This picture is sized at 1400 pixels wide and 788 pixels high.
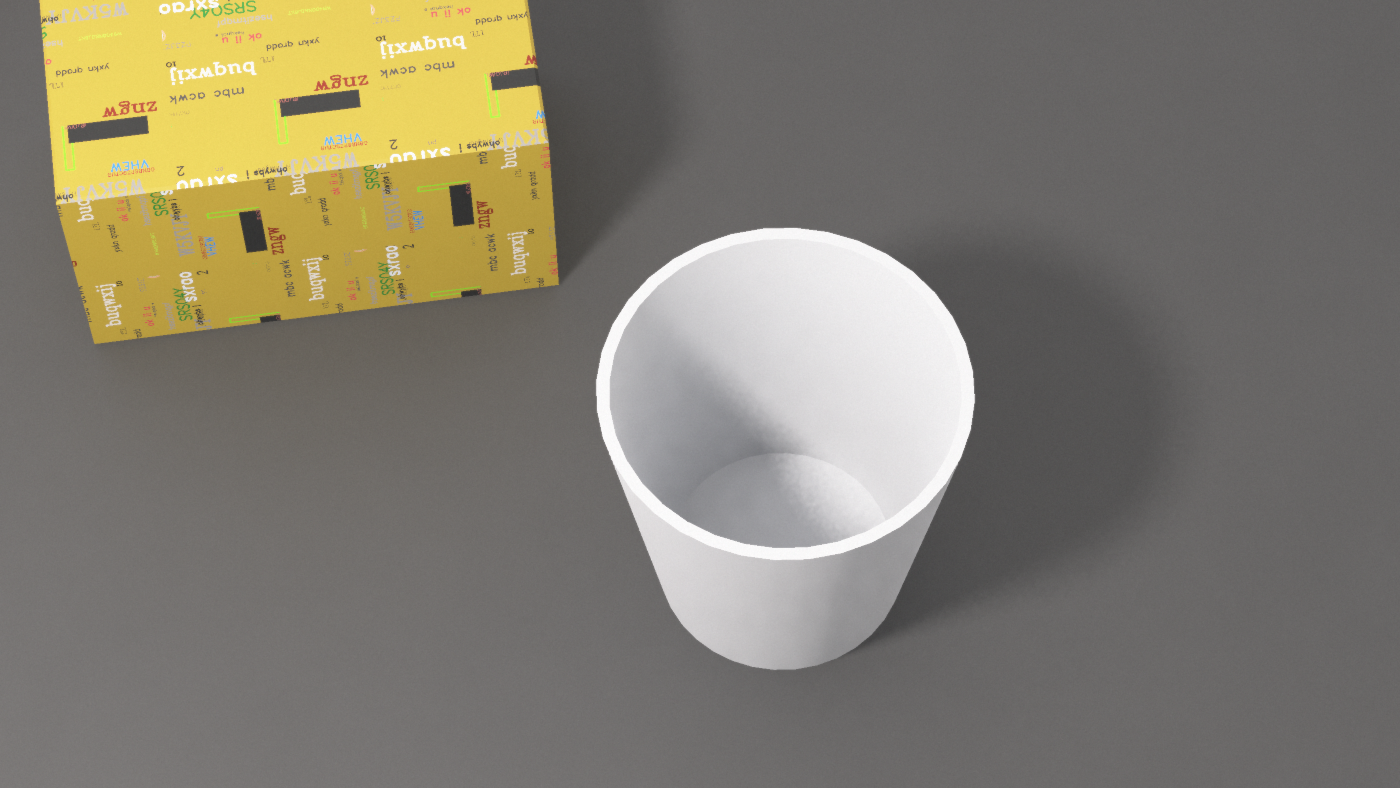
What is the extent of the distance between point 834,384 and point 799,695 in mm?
78

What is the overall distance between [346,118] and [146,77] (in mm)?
52

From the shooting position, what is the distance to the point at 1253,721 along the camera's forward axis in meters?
1.02

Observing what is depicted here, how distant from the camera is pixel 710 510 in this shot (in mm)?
1049

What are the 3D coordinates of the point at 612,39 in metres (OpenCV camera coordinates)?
(-0.024, -0.096, 1.122)

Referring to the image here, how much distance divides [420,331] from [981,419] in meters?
0.15

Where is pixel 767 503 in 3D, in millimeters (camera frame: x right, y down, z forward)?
(17, 28, 1050)

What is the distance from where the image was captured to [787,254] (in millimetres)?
993

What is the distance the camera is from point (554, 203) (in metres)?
1.10

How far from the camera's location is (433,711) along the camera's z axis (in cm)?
102.7

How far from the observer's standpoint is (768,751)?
102.1 centimetres

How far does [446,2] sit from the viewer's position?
1.04 meters

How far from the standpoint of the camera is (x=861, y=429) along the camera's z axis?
1036 millimetres

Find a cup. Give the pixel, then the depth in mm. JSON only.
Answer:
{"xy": [784, 436], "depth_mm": 1051}

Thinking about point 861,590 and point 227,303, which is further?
point 227,303

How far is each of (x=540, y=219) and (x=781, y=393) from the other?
78 millimetres

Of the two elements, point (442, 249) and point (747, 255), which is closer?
point (747, 255)
